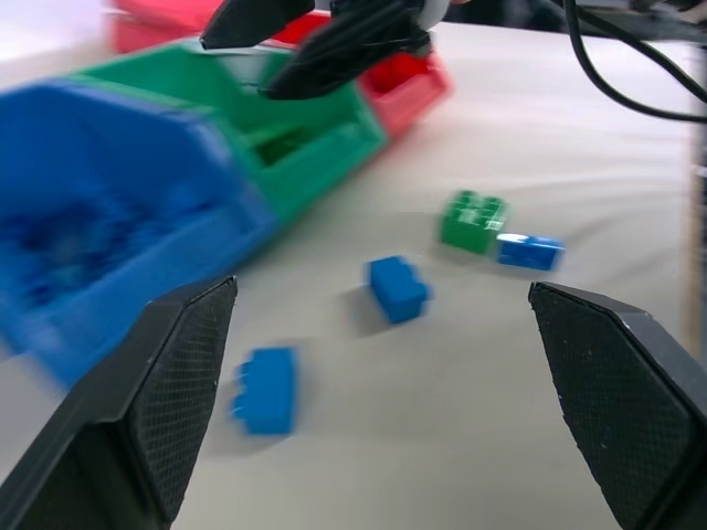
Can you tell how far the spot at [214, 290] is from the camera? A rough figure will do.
9 cm

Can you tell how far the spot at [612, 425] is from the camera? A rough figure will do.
7 cm

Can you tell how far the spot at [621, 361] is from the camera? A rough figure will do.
7 cm

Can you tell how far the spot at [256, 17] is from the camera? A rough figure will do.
22 cm

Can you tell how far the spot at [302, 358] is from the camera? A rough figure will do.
20 cm

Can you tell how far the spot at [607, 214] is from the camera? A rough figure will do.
29 cm

